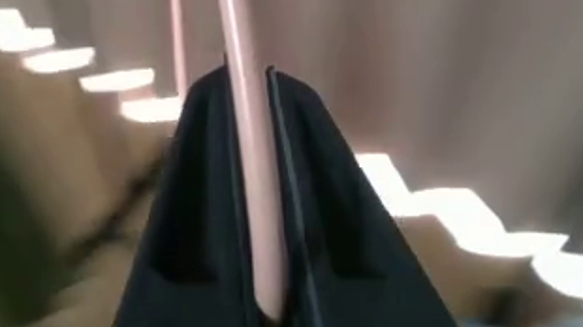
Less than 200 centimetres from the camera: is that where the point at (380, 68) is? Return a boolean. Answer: True
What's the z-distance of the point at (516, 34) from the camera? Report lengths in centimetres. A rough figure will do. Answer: 92 centimetres
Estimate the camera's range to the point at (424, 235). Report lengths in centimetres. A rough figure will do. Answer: 122 centimetres
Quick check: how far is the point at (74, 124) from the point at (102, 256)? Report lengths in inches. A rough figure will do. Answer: 14 inches
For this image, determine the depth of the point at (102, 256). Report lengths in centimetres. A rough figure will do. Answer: 119 centimetres
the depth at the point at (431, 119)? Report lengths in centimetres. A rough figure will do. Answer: 113 centimetres
